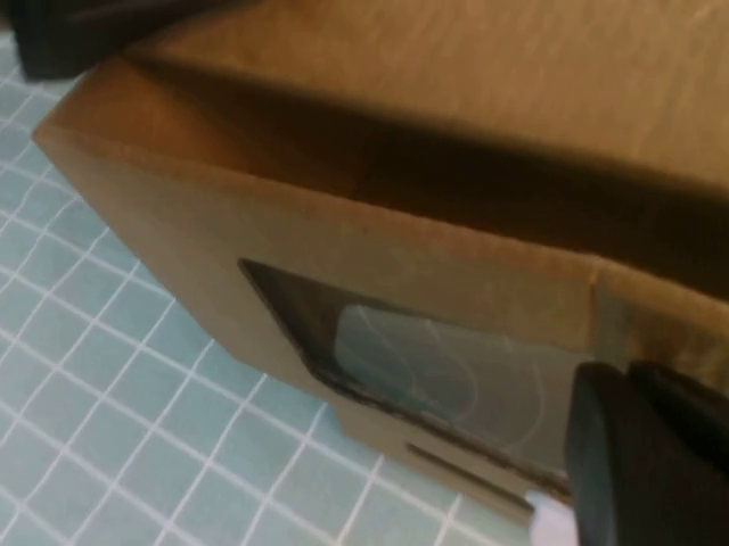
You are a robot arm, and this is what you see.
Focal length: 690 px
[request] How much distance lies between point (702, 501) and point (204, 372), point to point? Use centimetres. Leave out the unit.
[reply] 41
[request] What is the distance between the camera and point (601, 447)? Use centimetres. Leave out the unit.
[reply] 9
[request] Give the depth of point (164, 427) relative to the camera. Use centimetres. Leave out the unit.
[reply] 44
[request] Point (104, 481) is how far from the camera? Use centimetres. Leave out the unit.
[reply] 43
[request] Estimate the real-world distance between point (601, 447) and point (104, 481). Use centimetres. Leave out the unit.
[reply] 40
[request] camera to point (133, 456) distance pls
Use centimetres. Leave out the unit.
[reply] 44
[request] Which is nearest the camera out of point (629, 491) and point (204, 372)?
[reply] point (629, 491)
